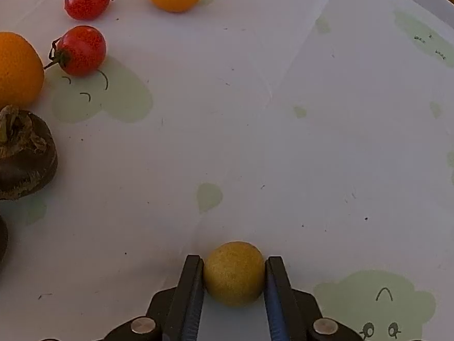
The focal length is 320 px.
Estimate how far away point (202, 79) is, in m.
0.152
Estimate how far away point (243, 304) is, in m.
0.111
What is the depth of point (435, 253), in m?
0.139
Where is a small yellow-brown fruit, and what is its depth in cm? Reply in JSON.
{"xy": [234, 273], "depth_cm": 10.7}
